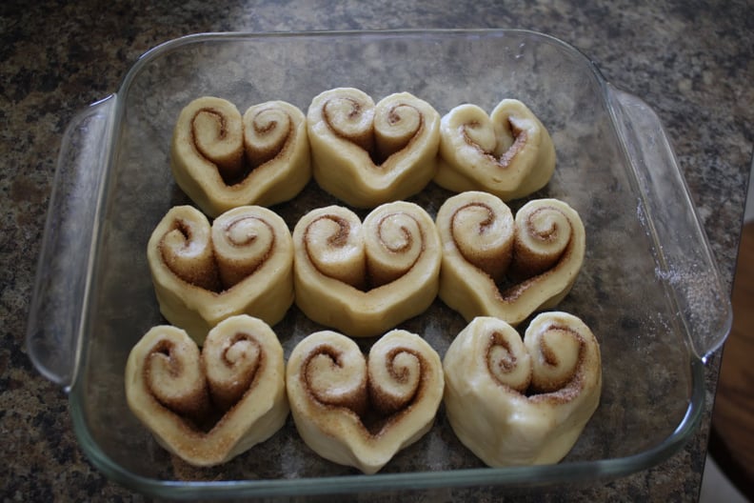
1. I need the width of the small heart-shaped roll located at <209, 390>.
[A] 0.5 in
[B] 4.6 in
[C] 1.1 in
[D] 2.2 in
D
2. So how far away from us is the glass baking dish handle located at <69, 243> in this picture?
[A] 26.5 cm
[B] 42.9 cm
B
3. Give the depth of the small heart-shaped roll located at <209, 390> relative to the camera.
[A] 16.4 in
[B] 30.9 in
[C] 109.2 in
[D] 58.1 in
A
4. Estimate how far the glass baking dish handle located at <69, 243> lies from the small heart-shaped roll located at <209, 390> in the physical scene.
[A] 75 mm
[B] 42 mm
A
